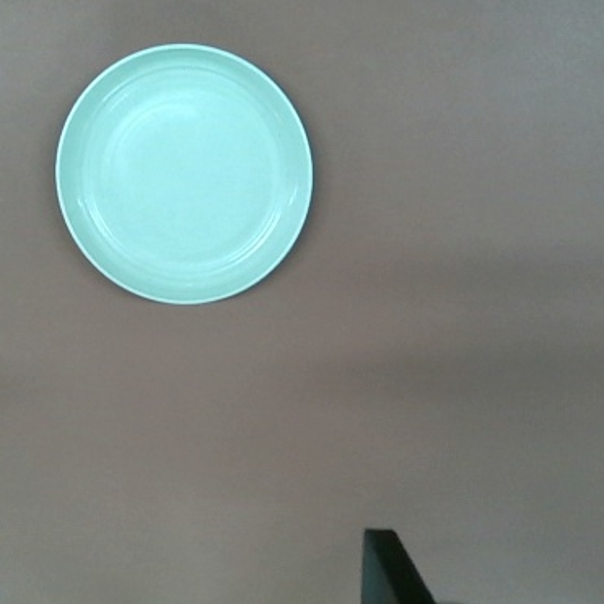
Not the length, the width: how wide is the blue plate located at [183, 163] (cm)? Return JSON. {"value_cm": 19.8}
What's the camera depth reading for the blue plate located at [183, 163] (cm)? Return JSON. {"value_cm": 50.5}
